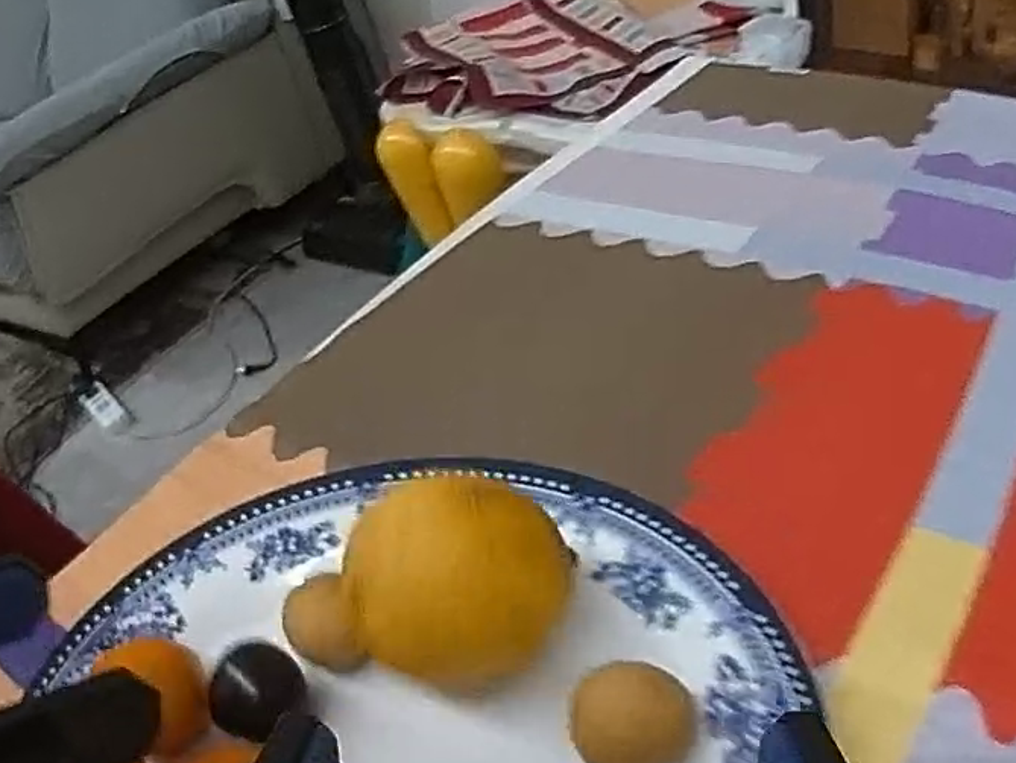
1. If x-coordinates increased from the right edge toward the left edge, would the large yellow fruit at (x=459, y=578) have a higher x-coordinate than the dark round fruit at (x=257, y=689)? Return JSON.
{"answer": "no"}
2. Cutting a strip off one side of this photo to lose the large yellow fruit at (x=459, y=578) but keep the dark round fruit at (x=257, y=689), which side should I cut, left or right? Return JSON.
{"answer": "right"}
